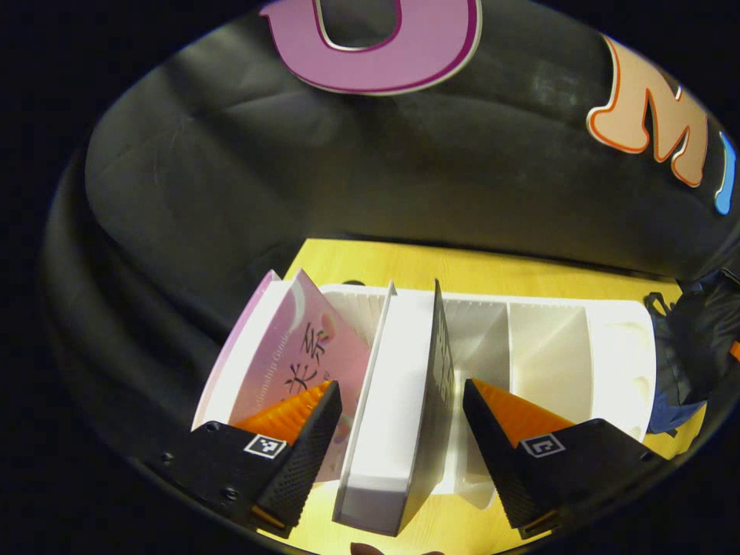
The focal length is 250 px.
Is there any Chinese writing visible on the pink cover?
Yes, Chinese characters are visible on the pink cover.

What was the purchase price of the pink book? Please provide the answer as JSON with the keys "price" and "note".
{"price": null, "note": "The purchase price cannot be determined from the photo."}

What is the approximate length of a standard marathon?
About 42.2 kilometres.

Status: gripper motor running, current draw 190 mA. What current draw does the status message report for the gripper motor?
The reported current draw is 190 mA.

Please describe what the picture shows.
The picture shows a two-fingered gripper with black and orange parts above a white divided holder containing books, set on a pale yellow wooden surface with a black covering bearing colourful letters behind it.

In this picture, how far from the camera is the pink paperback seen at (304,362), in metres? No need to be exact. Return JSON.
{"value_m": 0.15}

